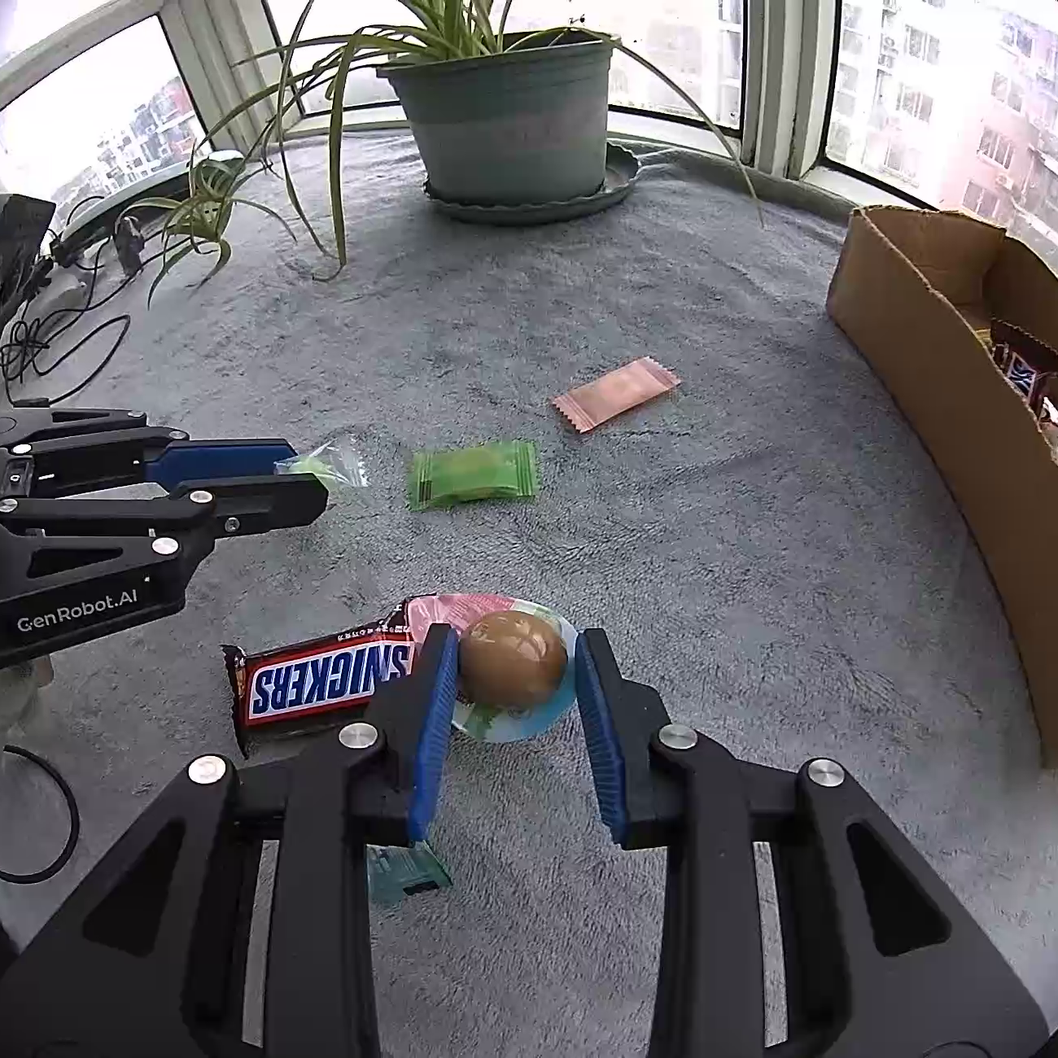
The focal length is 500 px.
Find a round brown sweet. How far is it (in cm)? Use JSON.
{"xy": [509, 655], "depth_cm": 11.3}
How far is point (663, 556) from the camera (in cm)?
15.8
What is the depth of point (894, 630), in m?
0.131
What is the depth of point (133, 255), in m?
0.365
